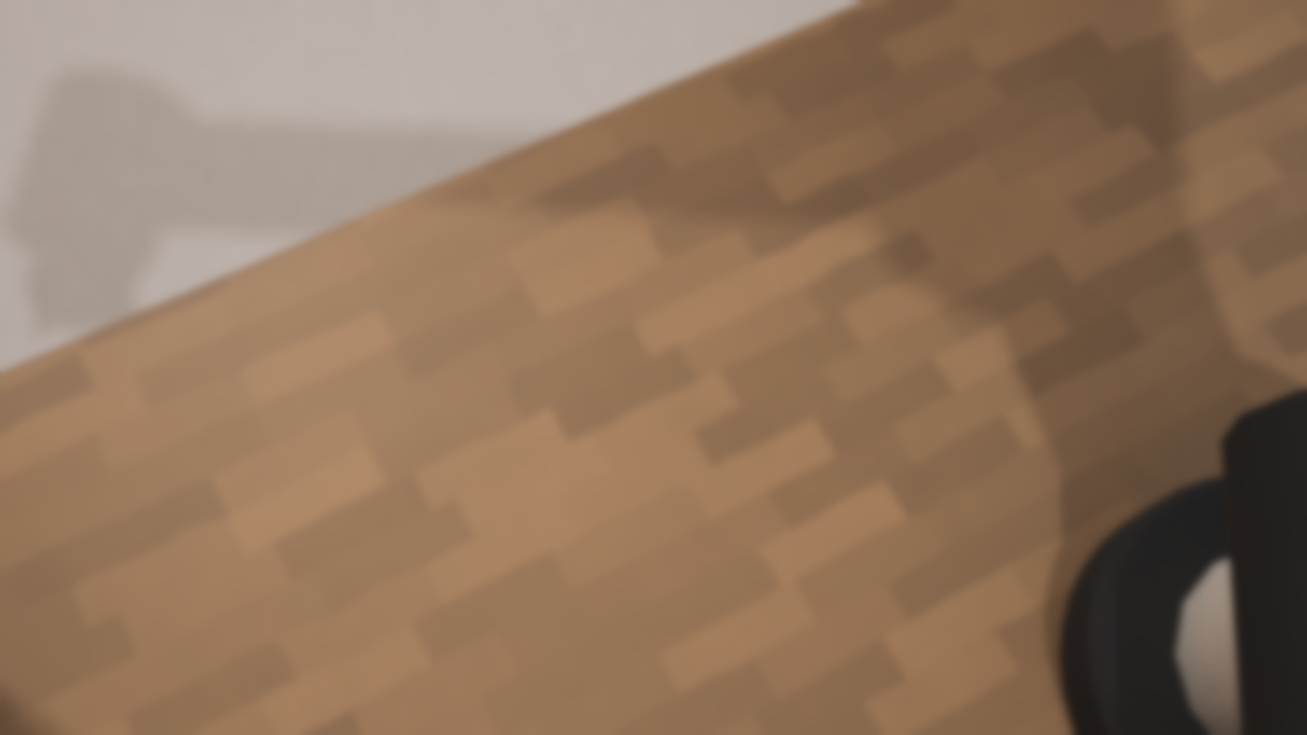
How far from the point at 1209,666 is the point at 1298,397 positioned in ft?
0.314

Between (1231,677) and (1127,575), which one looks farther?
(1127,575)

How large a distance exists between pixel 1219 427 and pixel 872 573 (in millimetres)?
145

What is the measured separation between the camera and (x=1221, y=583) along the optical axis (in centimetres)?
39.3

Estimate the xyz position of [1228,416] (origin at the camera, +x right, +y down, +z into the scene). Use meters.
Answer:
(0.213, 0.018, 0.476)

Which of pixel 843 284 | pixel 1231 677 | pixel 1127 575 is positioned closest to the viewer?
pixel 1231 677

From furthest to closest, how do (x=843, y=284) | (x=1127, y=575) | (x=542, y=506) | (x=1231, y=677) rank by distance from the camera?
(x=843, y=284) > (x=542, y=506) > (x=1127, y=575) > (x=1231, y=677)

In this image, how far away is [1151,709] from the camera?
0.400 metres

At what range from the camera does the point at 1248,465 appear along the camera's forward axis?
352 millimetres

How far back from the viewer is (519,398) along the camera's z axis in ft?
1.517

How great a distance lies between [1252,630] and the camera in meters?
0.340

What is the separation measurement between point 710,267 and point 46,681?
0.882 feet

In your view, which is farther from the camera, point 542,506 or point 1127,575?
point 542,506

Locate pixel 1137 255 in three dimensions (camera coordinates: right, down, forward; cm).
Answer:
(18.8, -4.4, 49.9)

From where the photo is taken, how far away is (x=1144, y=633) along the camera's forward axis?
16.09 inches

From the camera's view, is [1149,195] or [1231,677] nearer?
[1231,677]

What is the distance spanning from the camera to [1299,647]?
0.321m

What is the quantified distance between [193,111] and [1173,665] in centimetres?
120.4

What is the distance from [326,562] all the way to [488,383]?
0.084 meters

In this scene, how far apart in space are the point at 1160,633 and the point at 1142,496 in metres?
0.067

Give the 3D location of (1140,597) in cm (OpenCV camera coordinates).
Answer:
(15.6, 7.4, 41.3)

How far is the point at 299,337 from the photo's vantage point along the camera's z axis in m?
0.466

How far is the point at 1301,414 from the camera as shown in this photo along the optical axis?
33.6 centimetres
